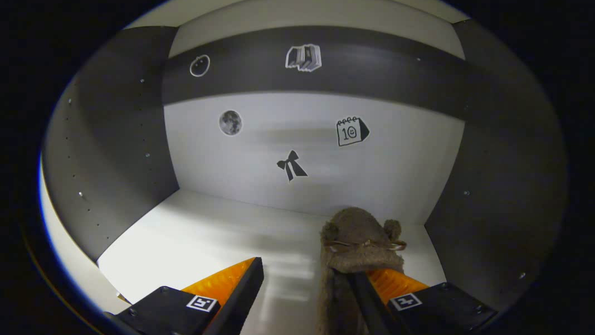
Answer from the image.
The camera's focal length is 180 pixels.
Which has more distance from the camera: the spot at <240, 98> or the spot at <379, 236>? Answer: The spot at <240, 98>.
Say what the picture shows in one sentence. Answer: The picture shows a soft brown item at a gripper's right-hand finger, inside an enclosure decorated with small black-and-white pictures.
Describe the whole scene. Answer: A fisheye view looks into a box-like space with a white floor, dark side walls and a white back wall crossed by a dark band. Small black-and-white pictures, including a bow and a calendar page, are stuck to the back. In front, a gripper with orange and black fingers is at a soft brown fuzzy item on the right.
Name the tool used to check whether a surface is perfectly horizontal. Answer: A spirit level
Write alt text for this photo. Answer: A gripper with black and orange fingers holds a fuzzy brown item in a white and dark grey box-like space with stickers on its back wall.
